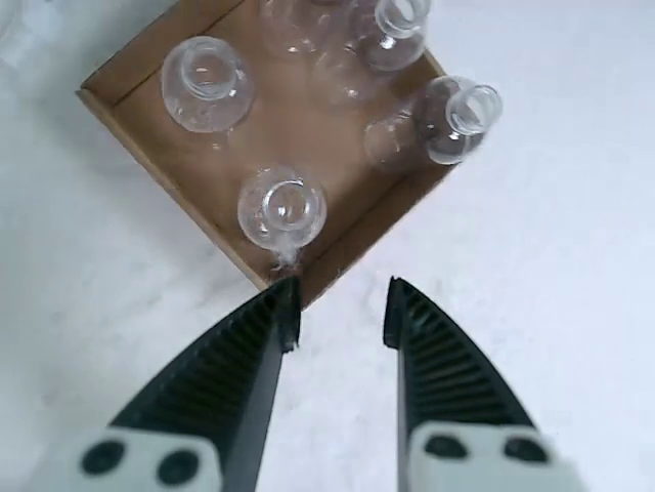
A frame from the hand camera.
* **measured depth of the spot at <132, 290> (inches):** 11.2
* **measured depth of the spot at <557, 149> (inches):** 14.3
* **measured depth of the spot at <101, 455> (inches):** 2.9
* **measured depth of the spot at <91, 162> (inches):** 10.9
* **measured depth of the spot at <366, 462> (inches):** 12.6
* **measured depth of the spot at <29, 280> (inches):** 10.6
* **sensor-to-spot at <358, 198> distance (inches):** 12.5
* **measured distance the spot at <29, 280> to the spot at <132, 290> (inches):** 2.2
